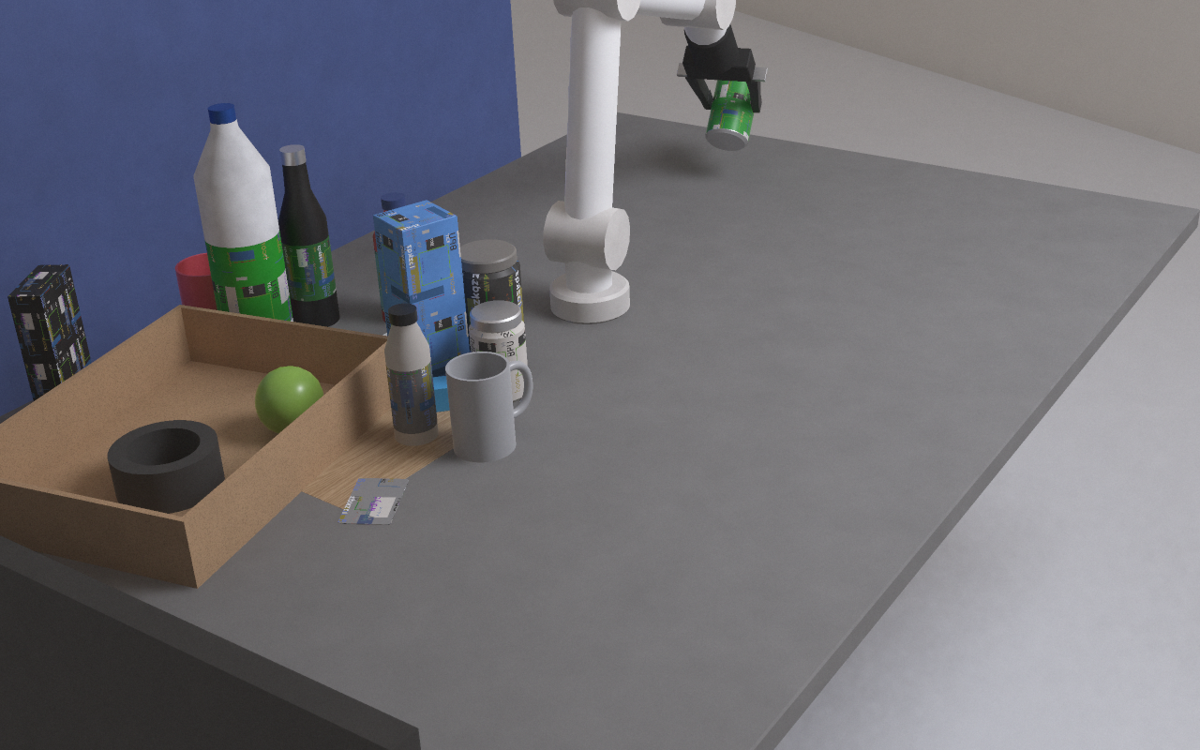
1. distance from camera to the box near [425, 275] in m?
1.65
2. In terms of distance from the camera, does the can near [730, 116] exceed the bottle near [240, 222]? Write 1 for yes and 0 for no.
1
3. Is the mug near [484, 404] farther from the camera than the surface at [356, 622]? Write 1 for yes and 0 for no.
1
4. Check if the surface at [937, 387] is closer to camera than the surface at [196, 528]. Write 1 for yes and 0 for no.
0
5. Compute the depth of the surface at [481, 113] in camera coordinates. (in m)
2.69
6. Tell me whether the surface at [808, 382] is closer to the camera than the surface at [832, 31]. Write 1 for yes and 0 for no.
1
7. Determine the distance from the surface at [937, 387] to the can near [730, 116]. (in m)
0.71
8. Find the distance between the surface at [623, 485] and the camera. (in m)
1.52
